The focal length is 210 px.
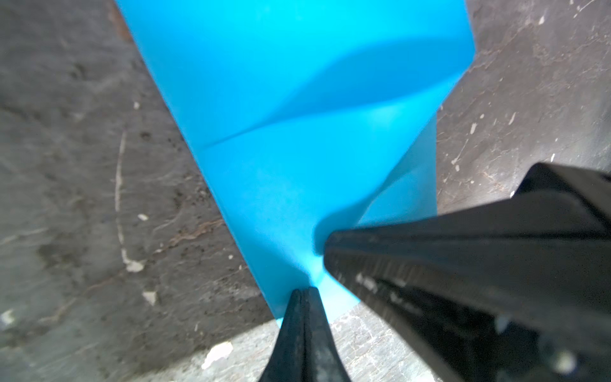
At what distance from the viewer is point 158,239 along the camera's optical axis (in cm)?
6.4

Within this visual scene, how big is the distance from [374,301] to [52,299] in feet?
0.32

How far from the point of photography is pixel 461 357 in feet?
0.24

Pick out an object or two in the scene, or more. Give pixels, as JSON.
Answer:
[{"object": "paper", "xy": [298, 99]}]

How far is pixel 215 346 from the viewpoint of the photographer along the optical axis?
8.5cm

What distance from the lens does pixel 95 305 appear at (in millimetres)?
62

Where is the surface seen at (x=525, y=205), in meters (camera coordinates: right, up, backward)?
(0.070, -0.007, -0.068)

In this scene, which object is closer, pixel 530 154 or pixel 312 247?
pixel 312 247

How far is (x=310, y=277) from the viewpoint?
9.3cm

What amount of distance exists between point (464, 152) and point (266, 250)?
113 millimetres

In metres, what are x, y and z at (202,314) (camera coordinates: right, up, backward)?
(-0.037, -0.046, -0.078)

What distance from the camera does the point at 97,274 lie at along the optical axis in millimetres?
60

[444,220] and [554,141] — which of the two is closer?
[444,220]

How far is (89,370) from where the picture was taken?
0.07 m

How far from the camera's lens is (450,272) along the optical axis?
59mm

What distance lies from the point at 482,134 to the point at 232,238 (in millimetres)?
137

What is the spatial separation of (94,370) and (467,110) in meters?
0.18

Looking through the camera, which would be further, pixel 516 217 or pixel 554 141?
pixel 554 141
